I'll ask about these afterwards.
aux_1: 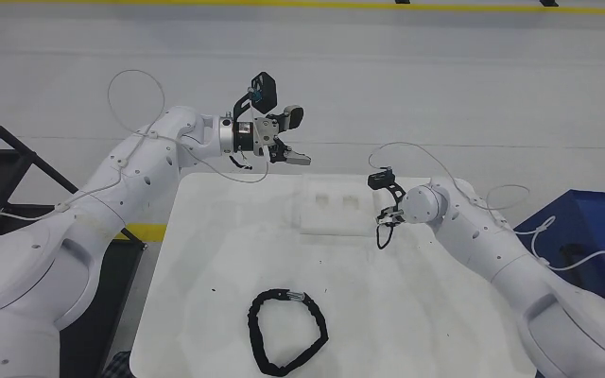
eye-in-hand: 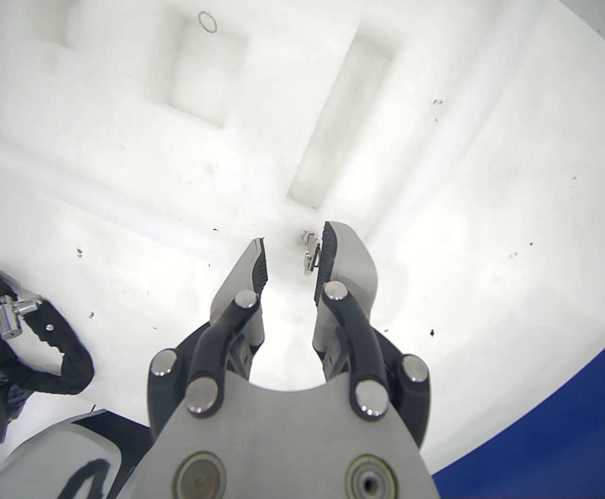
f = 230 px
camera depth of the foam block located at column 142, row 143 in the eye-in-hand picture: 16.1 cm
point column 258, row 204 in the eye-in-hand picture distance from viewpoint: 17.1 cm
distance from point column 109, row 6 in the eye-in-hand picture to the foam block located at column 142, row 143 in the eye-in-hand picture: 8.7 cm
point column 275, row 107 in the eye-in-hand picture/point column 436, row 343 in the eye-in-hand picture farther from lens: Point column 436, row 343 in the eye-in-hand picture
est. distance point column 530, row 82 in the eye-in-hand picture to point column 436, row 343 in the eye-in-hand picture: 22.5 cm
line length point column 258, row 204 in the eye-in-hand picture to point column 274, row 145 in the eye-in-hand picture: 4.4 cm
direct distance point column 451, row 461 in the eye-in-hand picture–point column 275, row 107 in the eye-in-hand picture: 52.8 cm
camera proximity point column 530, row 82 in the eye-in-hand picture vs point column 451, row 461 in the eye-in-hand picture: Point column 530, row 82 in the eye-in-hand picture
